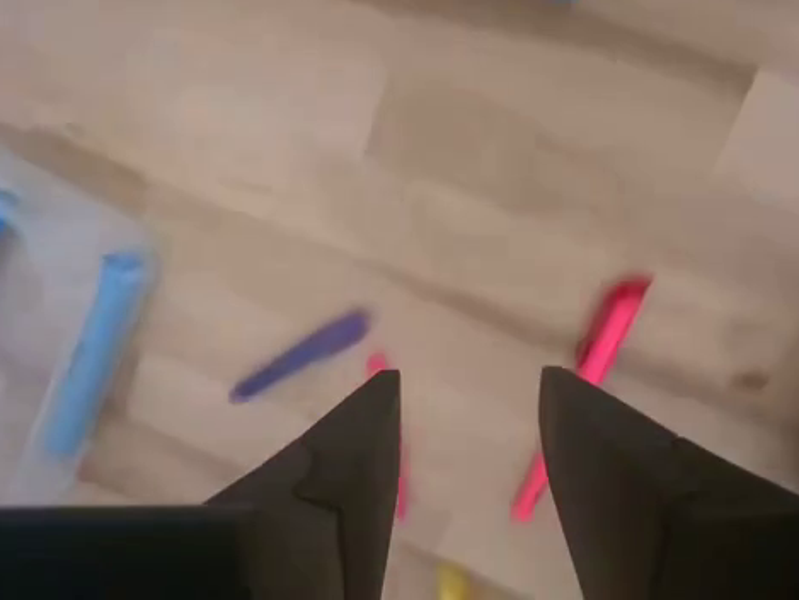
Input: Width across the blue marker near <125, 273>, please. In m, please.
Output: 0.022m.
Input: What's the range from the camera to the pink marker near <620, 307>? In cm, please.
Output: 24.6cm.
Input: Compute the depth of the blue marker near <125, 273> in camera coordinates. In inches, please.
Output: 11.1in.
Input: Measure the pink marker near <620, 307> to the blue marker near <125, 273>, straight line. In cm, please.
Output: 24.4cm.
